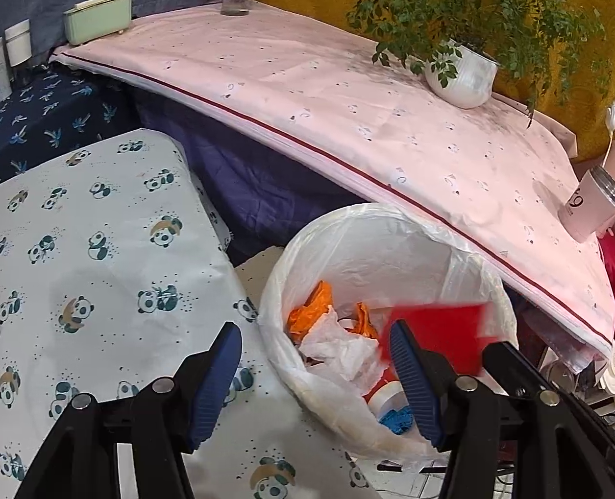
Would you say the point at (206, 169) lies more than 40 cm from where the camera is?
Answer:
yes
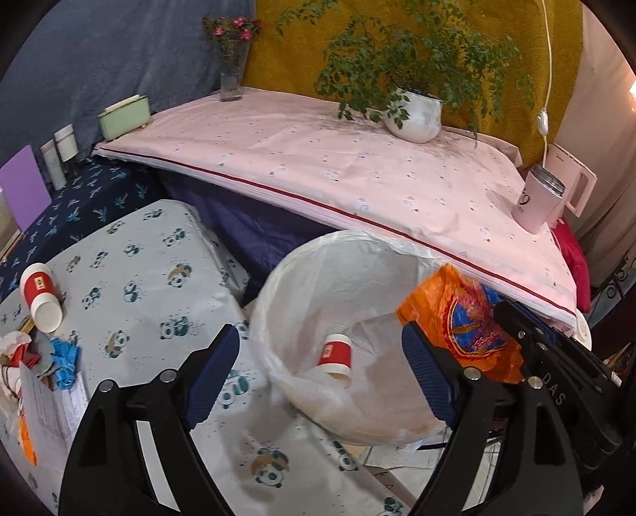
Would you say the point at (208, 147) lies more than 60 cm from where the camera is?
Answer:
no
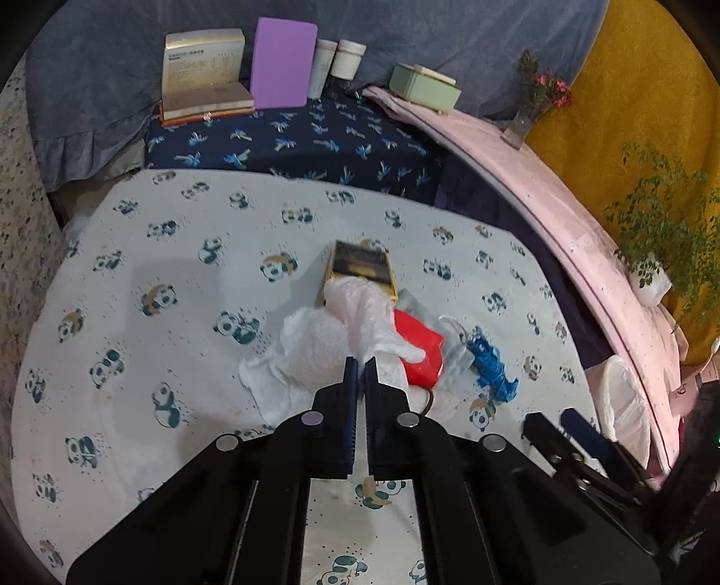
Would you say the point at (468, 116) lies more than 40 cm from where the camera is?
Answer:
yes
